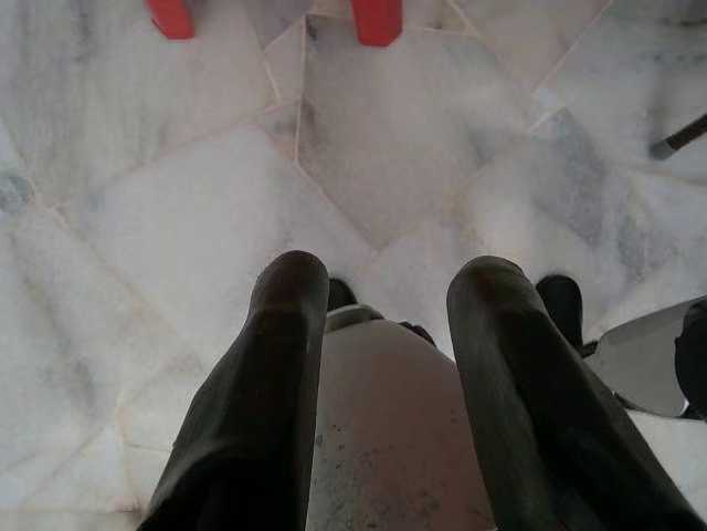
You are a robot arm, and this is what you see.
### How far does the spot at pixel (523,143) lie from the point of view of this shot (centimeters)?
63.7

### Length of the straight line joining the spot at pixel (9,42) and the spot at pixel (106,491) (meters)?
0.653

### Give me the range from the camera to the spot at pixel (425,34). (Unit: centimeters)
63.0

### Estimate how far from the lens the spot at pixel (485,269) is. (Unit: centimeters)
9.3

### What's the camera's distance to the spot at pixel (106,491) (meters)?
0.647

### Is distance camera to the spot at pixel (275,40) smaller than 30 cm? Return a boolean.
False

